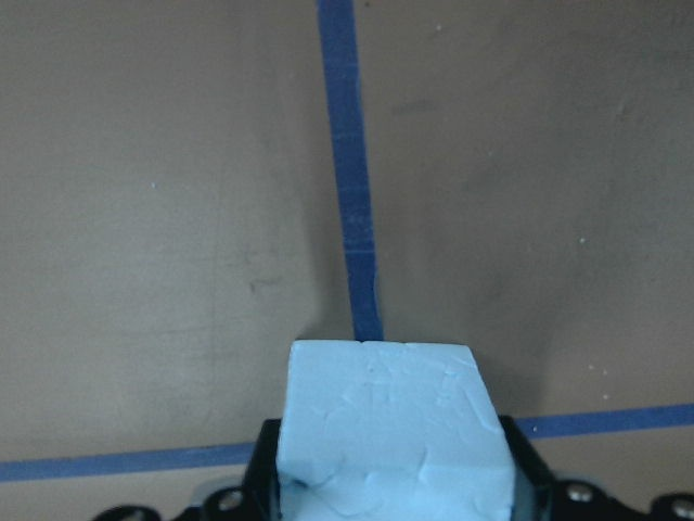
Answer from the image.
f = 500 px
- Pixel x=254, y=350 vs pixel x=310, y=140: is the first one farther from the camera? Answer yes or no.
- yes
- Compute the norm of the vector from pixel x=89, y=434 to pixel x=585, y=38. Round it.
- around 21 centimetres
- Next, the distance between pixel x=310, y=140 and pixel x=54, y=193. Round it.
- around 8 centimetres
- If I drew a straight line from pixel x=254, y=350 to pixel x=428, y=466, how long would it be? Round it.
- around 8 centimetres
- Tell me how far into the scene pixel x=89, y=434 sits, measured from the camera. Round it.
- around 19 centimetres
